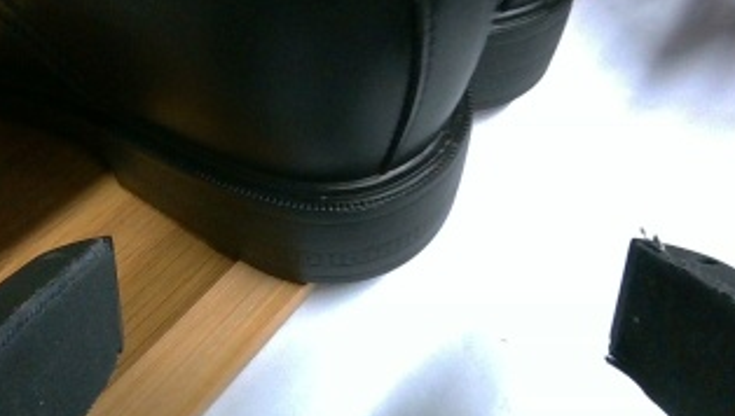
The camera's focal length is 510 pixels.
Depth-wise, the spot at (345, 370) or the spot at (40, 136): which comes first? The spot at (345, 370)
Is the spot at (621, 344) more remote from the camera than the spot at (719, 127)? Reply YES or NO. NO
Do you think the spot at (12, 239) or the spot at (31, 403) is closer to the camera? The spot at (31, 403)
